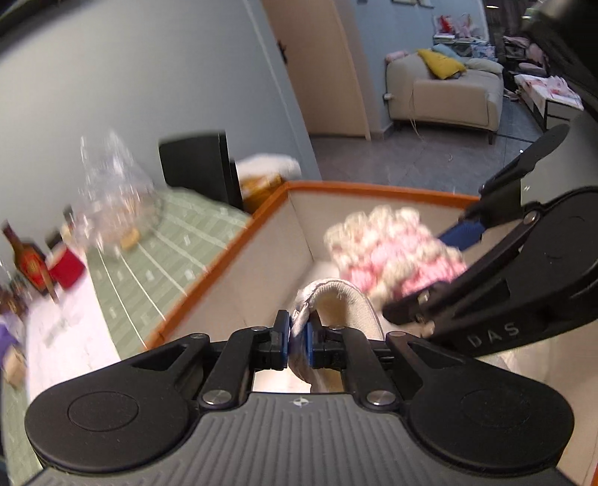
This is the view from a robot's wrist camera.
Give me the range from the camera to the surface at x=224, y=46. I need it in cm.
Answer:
The depth is 94.5 cm.
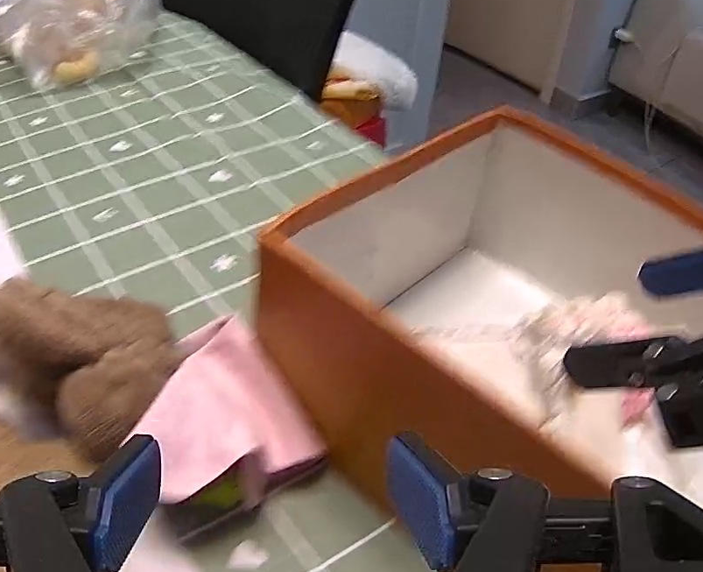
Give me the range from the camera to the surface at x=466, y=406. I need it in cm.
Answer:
The depth is 23.6 cm.
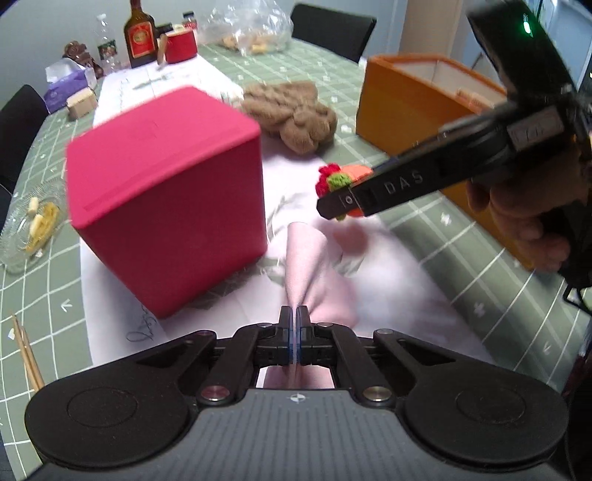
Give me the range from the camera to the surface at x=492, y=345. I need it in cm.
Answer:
The depth is 19.1 cm.
